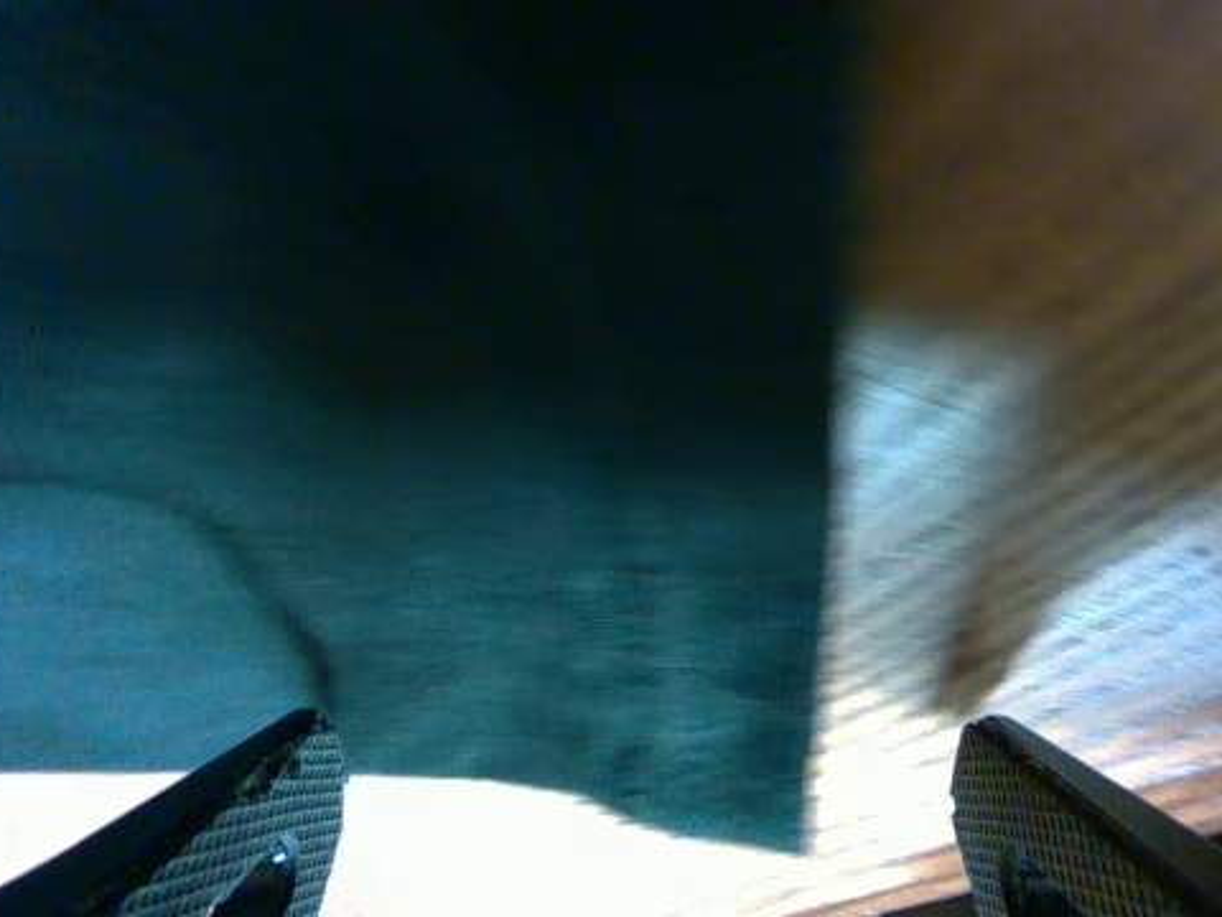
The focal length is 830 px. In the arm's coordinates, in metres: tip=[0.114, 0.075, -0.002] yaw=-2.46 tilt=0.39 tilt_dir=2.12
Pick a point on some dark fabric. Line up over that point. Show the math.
Dark fabric: pixel (339, 289)
Where the gripper would land: (650, 686)
Error right in the picture: about -0.024 m
Error up in the picture: about 0.056 m
Picture right, in the arm's axes = (cos(yaw), sin(yaw)) = (cos(-2.46), sin(-2.46)) = (-0.777, -0.630)
Picture up, in the arm's axes = (-sin(yaw), cos(yaw)) = (0.630, -0.777)
Move = error right * picture right + error up * picture up = -0.024 * (-0.777, -0.630) + 0.056 * (0.630, -0.777) = (0.054, -0.028) m
New position = tip + move = (0.114, 0.075) + (0.054, -0.028) = (0.168, 0.047) m
Distance to move = sqrt(0.054^2 + (-0.028)^2) = 0.061 m
Already lined up (within 0.02 m)? 0.061 >= 0.02, so no
